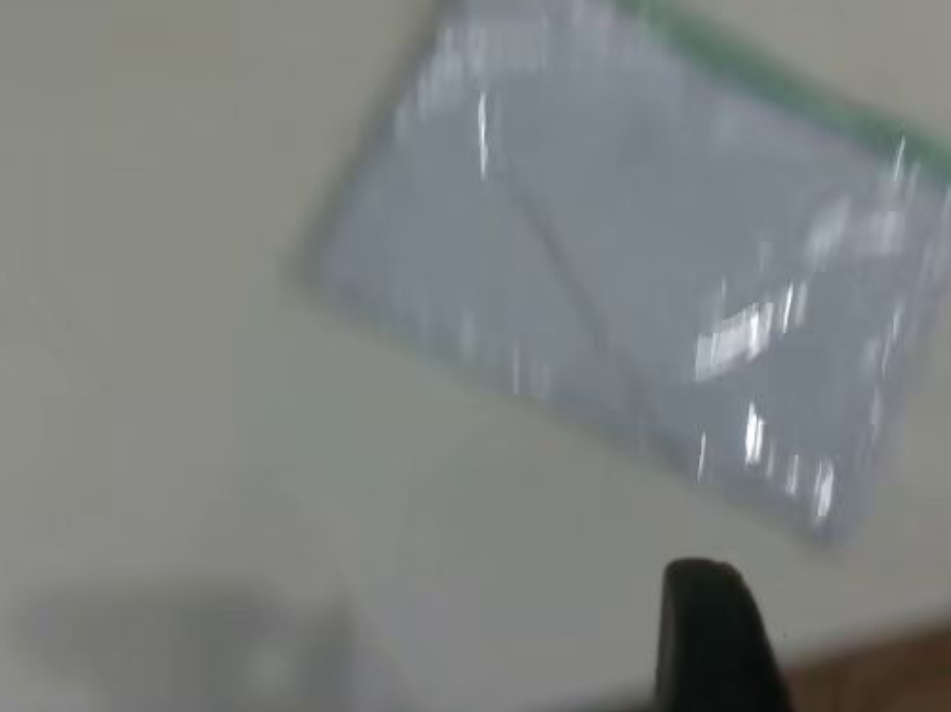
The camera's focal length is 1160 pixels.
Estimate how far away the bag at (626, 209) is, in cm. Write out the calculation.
Real size ~ 32.1 cm
Opposite edges: (386, 87), (914, 357)
Apparent size = sqrt((914 - 386)**2 + (357 - 87)**2) = 593 px
Distance = focal length * real size / apparent size = 1160 * 32.1 / 593 = 62.8 cm
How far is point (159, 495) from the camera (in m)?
0.55
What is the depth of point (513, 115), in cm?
62.1
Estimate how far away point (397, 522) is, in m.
0.57
